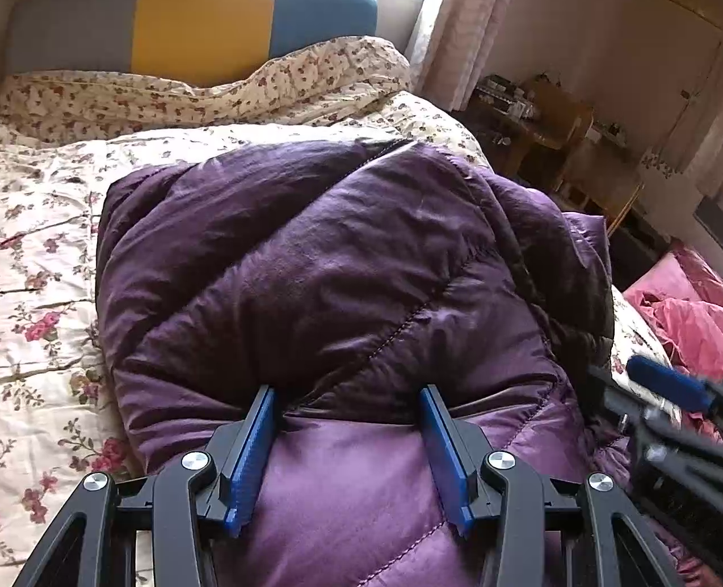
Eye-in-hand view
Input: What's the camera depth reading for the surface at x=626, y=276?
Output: ~152.4 centimeters
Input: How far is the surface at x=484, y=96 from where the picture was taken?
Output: ~139.1 centimeters
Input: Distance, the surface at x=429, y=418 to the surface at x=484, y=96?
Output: ~171.1 centimeters
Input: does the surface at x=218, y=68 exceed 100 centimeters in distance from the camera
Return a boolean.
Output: False
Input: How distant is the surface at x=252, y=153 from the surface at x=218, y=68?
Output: ~84.6 centimeters
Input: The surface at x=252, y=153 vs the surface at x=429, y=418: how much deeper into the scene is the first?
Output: ~3.8 centimeters
